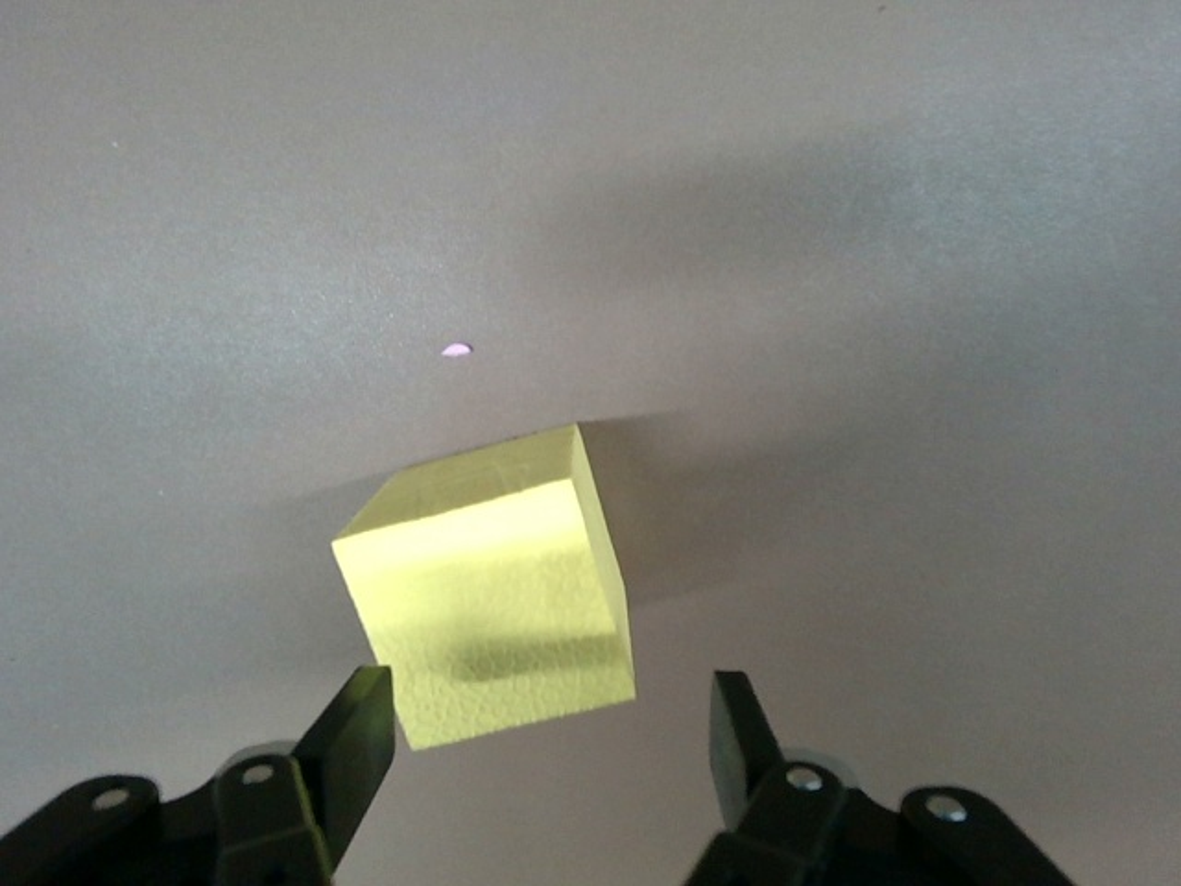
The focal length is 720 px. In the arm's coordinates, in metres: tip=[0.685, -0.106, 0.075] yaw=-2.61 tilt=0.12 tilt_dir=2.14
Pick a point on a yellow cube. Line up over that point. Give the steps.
Yellow cube: at (495, 591)
Spot straight below the gripper: (554, 687)
Gap right in the picture ≈ -0.013 m
Gap up in the picture ≈ 0.026 m
Picture right, in the arm's axes = (cos(yaw), sin(yaw)) = (cos(-2.61), sin(-2.61)) = (-0.862, -0.507)
Picture up, in the arm's axes = (-sin(yaw), cos(yaw)) = (0.507, -0.862)
Move = gap right * picture right + gap up * picture up = -0.013 * (-0.862, -0.507) + 0.026 * (0.507, -0.862) = (0.024, -0.016) m
New position = tip + move = (0.685, -0.106) + (0.024, -0.016) = (0.709, -0.122) m
Distance to move = sqrt(0.024^2 + (-0.016)^2) = 0.029 m
Already lined up (within 0.02 m)? 0.029 >= 0.02, so no
